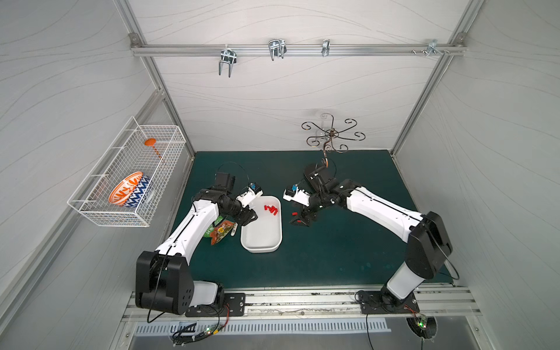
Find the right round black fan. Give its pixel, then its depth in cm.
(425, 327), 72.7 cm
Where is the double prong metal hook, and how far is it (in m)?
(228, 55), 0.798 m
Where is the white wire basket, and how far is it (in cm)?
(125, 186), 66.2 cm
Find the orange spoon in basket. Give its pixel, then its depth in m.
(151, 141), 0.809 m
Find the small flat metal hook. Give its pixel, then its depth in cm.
(325, 49), 79.5 cm
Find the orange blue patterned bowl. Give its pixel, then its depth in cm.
(129, 194), 58.2 cm
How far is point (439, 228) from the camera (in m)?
0.471
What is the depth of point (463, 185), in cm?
79.9
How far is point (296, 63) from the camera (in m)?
0.878
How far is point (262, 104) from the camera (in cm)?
103.3
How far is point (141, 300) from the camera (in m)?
0.424
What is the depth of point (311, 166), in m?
1.174
